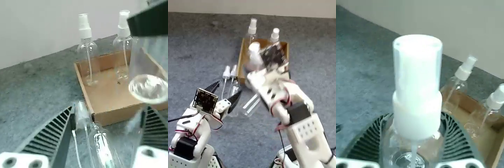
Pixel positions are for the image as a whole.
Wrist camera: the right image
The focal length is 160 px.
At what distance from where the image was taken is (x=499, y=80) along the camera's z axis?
1.413 ft

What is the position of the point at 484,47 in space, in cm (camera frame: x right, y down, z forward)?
(16.7, -9.6, 41.0)

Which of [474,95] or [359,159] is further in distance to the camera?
[474,95]

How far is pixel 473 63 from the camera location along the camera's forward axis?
0.256 m

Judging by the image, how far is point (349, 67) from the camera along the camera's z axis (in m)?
0.418

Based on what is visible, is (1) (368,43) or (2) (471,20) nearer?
(2) (471,20)

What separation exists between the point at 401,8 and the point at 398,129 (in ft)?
1.518

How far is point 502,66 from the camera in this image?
0.414 m

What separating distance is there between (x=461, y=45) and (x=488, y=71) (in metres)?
0.107

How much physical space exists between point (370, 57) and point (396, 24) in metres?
0.155

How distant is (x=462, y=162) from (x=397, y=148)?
40 mm

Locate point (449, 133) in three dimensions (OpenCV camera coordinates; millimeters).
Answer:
(18, 30, 95)

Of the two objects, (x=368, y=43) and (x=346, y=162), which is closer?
(x=346, y=162)

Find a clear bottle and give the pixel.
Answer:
(410,155)

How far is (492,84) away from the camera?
0.418 metres

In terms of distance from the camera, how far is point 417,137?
0.091 meters

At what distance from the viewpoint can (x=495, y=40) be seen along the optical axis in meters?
0.386

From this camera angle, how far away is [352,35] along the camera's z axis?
51.0 cm
